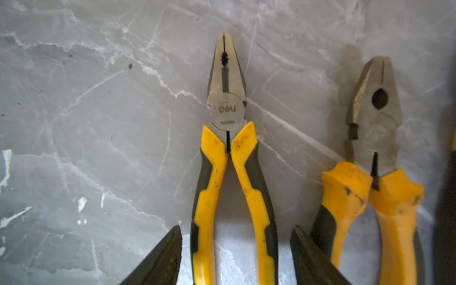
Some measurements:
Tell the distance of the fingers tips to the pliers seen at x=228, y=137.
2.1 inches
